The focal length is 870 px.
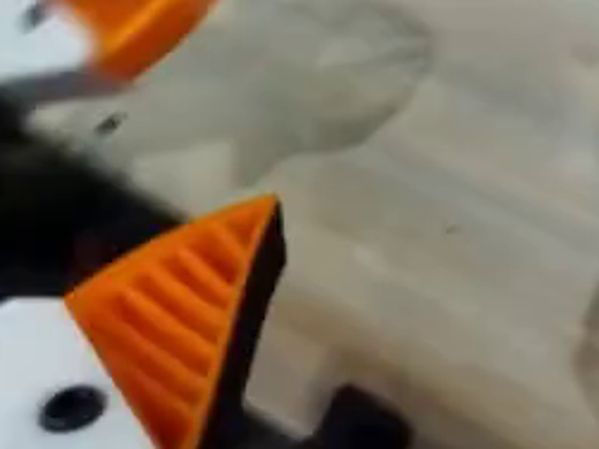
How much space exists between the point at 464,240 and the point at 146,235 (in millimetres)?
197

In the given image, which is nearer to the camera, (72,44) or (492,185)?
(72,44)

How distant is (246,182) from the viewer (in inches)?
19.92

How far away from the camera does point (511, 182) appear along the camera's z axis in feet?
1.373

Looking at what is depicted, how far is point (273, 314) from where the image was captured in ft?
1.620

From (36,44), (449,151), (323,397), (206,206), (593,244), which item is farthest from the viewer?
(206,206)

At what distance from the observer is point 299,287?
1.592 feet

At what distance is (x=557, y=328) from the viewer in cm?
40.5

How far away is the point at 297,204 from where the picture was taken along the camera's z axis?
48.7cm

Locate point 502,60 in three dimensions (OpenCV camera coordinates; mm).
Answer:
(100, -81, 422)

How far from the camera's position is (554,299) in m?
0.406

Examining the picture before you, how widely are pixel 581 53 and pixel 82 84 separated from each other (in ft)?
0.735

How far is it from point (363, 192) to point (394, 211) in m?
0.021

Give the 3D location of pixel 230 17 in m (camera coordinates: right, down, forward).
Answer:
(-0.039, -0.120, 0.515)

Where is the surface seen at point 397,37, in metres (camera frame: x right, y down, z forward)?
(0.051, -0.099, 0.455)

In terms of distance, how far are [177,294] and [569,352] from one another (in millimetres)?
253

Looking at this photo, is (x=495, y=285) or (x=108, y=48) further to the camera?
(x=495, y=285)

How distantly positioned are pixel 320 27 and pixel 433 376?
0.197 meters

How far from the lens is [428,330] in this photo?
442mm

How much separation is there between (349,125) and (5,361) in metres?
0.300

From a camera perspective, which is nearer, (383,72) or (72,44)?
(72,44)

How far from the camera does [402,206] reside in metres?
0.452

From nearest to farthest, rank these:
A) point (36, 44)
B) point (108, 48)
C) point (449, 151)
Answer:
point (108, 48), point (36, 44), point (449, 151)
